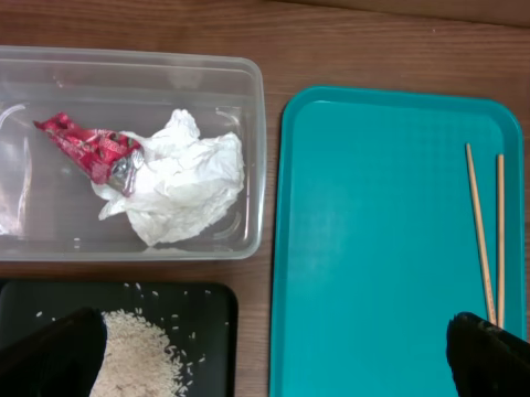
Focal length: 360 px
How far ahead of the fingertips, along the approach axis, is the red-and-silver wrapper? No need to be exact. 0.27 metres
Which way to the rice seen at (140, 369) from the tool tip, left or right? left
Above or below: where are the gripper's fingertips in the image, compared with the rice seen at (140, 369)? above
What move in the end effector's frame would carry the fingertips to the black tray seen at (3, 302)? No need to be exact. left by 0.30 metres / down by 0.20 metres / forward by 0.23 metres
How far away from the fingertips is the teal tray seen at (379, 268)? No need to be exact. 0.36 metres
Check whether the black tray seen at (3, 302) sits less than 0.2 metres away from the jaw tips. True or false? false
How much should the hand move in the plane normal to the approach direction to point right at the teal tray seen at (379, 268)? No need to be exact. right by 0.12 metres / down by 0.19 metres
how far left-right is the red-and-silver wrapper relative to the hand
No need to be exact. left by 0.17 metres
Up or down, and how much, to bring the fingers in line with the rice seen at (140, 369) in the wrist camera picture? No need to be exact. down by 0.26 metres
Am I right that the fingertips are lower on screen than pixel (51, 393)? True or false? false
